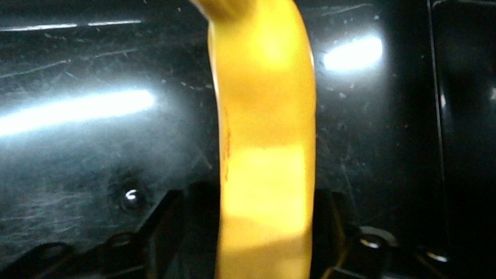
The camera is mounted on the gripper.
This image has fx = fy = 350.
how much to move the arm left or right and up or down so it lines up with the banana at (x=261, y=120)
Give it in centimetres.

0.5 to the right, then 5.6 up

